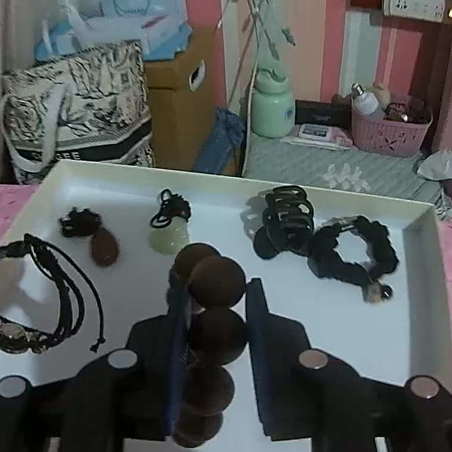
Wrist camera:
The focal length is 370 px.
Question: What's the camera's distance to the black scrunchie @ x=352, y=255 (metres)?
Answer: About 0.267 m.

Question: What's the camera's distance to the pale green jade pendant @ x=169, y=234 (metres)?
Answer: About 0.284 m.

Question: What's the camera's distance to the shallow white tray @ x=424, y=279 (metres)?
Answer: About 0.233 m.

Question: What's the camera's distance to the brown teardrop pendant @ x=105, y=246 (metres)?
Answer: About 0.280 m.

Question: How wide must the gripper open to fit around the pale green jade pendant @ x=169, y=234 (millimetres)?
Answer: Around 30 mm across.

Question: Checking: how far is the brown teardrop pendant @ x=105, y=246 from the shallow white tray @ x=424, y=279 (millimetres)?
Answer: ~244 mm

